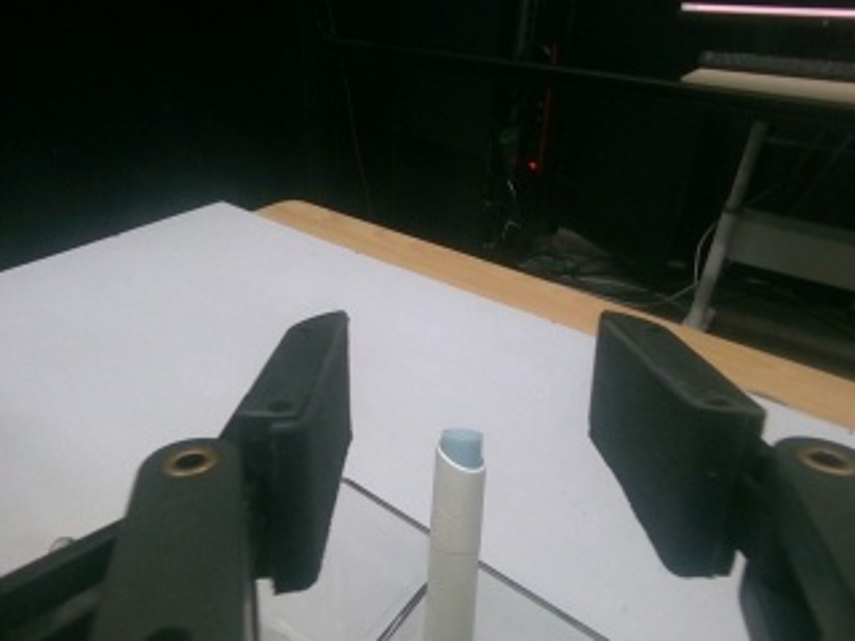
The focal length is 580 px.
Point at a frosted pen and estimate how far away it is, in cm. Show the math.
Location: (460, 471)
Opposite edges: (430, 534), (478, 537)
Size in the image = √((478 - 430)² + (537 - 534)²) = 48 px
Physical size ≈ 1.1 cm
Depth = focal length · physical size / size in the image = 580 · 1.1 / 48 = 13.3 cm
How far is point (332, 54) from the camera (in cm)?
137.4
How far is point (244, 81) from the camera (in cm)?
126.2
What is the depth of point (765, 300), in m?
1.935
